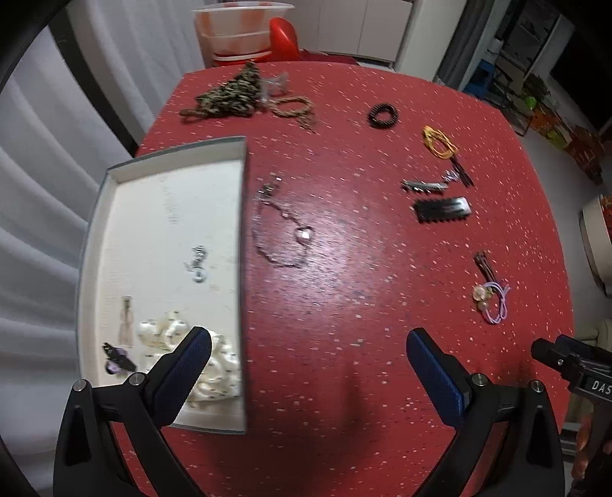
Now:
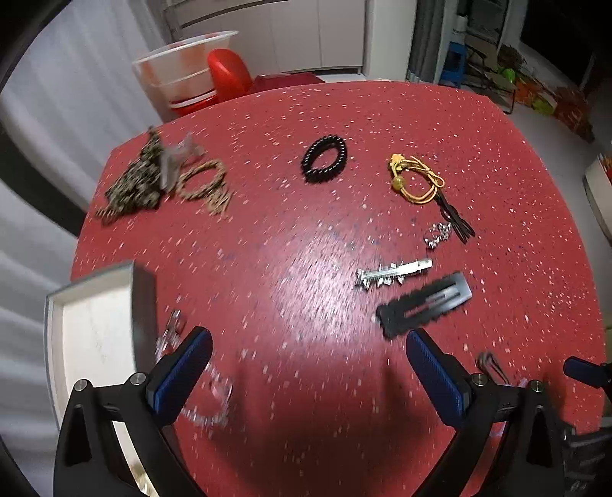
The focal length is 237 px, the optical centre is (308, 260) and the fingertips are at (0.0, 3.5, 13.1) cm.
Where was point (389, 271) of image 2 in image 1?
[421, 184]
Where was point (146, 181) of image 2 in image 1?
[248, 95]
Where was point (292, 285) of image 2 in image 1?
[363, 178]
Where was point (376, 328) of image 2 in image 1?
[414, 213]
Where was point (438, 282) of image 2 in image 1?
[450, 200]
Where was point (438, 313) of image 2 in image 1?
[450, 217]
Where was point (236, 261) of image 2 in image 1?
[322, 158]
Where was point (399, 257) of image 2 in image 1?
[427, 180]
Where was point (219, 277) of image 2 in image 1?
[308, 165]
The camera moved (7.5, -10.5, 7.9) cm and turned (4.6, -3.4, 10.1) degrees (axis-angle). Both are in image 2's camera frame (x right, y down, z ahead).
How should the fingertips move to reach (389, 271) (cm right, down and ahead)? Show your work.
Match in image 1: (421, 184)
Lens distortion: too large to triangulate
Estimated depth ≈ 17.3 cm
Right of the camera ≈ 6.2 cm
Down from the camera ≈ 0.8 cm
From the fingertips = (right, down, depth) − fingertips = (6.2, 0.8, 17.3) − (0.0, 3.5, 13.1) = (6.2, -2.7, 4.2) cm
Would the fingertips close on that exact spot? no
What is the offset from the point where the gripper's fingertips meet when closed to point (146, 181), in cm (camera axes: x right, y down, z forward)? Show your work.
Match in image 1: (248, 95)
Lens distortion: too large to triangulate
Estimated depth ≈ 20.8 cm
Right of the camera ≈ -18.0 cm
Down from the camera ≈ -8.8 cm
From the fingertips = (right, down, depth) − fingertips = (-18.0, -8.8, 20.8) − (0.0, 3.5, 13.1) = (-18.0, -12.3, 7.7) cm
Would the fingertips close on that exact spot? no
